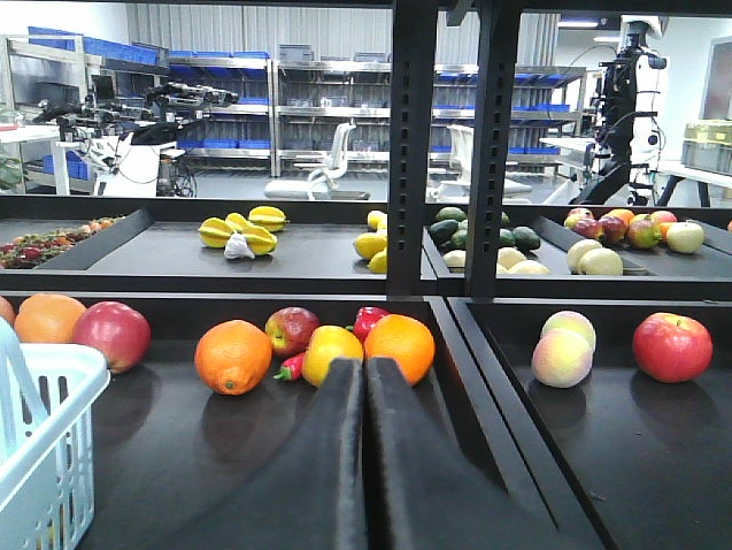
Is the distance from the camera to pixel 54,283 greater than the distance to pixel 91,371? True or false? True
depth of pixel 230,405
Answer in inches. 27.0 inches
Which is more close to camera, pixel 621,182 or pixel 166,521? Pixel 166,521
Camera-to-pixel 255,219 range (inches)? 57.6 inches
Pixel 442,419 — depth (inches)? 26.2 inches
